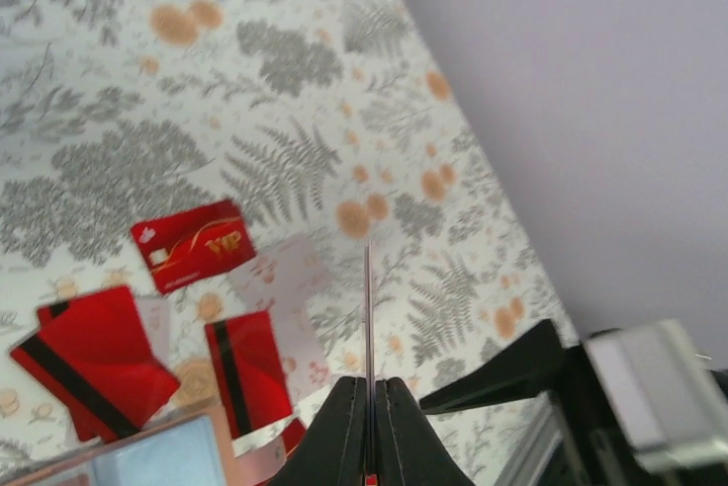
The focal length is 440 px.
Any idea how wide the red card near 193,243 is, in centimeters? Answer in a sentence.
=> The real width of the red card near 193,243 is roughly 5.3 centimeters.
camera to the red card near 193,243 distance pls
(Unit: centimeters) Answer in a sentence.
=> The red card near 193,243 sits 33.7 centimeters from the camera.
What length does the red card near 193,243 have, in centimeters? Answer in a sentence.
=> The longest visible dimension of the red card near 193,243 is 8.2 centimeters.
